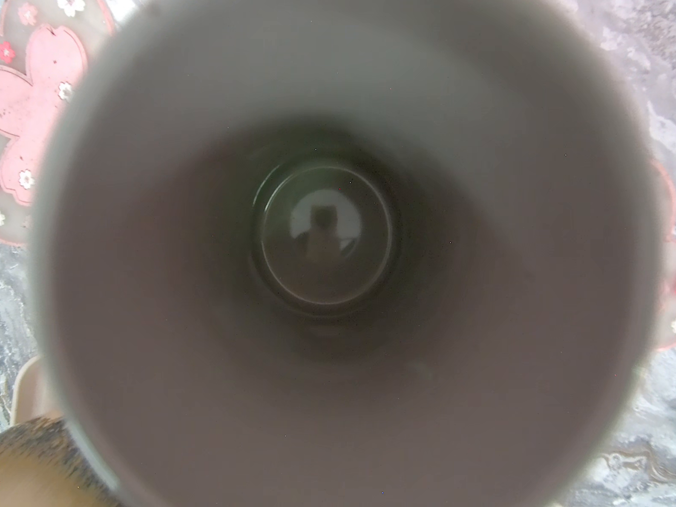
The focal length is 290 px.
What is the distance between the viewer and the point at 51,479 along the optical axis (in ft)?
0.42

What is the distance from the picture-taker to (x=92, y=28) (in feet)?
0.51

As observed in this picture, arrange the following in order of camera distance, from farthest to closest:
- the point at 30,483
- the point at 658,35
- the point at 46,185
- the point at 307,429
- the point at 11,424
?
the point at 11,424 → the point at 658,35 → the point at 30,483 → the point at 307,429 → the point at 46,185

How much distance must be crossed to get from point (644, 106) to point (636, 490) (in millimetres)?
237

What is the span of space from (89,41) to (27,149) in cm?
7.2

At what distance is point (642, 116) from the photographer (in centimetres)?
17.3

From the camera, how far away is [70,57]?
15.5cm

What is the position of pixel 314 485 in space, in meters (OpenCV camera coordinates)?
(-0.005, 0.046, 0.062)

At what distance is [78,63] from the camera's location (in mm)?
156

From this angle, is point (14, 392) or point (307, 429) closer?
point (307, 429)

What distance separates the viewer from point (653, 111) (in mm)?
173

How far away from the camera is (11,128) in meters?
0.16

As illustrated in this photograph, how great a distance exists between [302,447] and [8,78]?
0.25 metres

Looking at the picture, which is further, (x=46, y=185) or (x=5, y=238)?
(x=5, y=238)

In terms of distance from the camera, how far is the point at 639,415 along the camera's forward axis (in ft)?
0.67

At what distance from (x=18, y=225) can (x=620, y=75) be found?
0.37 metres

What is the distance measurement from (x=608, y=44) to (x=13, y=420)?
42.5cm

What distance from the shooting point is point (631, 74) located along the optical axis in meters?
0.17

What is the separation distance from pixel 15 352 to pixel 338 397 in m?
0.24

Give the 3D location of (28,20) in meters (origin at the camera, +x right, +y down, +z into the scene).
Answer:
(-0.179, -0.126, 0.152)

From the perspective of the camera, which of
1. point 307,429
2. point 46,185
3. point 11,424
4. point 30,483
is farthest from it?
point 11,424

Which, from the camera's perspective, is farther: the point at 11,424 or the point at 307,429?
the point at 11,424

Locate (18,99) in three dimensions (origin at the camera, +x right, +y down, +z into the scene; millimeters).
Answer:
(-192, -86, 157)
